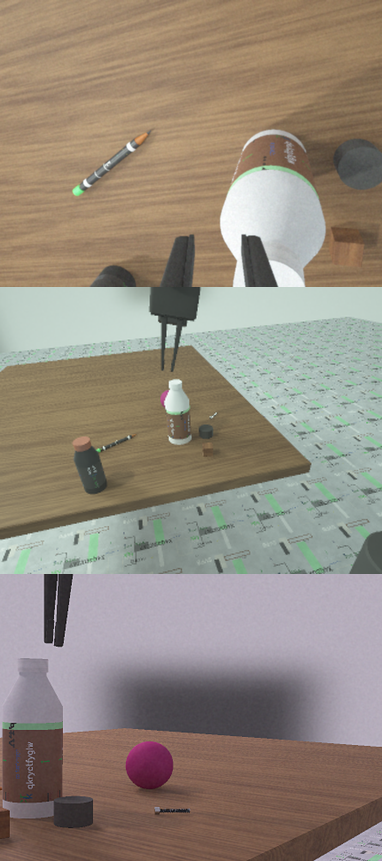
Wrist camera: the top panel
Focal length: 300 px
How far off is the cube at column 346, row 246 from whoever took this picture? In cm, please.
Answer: About 25cm from the camera.
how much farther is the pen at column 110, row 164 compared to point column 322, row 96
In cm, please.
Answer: About 6cm further away.
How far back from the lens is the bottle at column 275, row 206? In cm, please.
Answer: 15cm.
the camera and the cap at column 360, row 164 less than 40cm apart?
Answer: Yes
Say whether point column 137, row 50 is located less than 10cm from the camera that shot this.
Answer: No
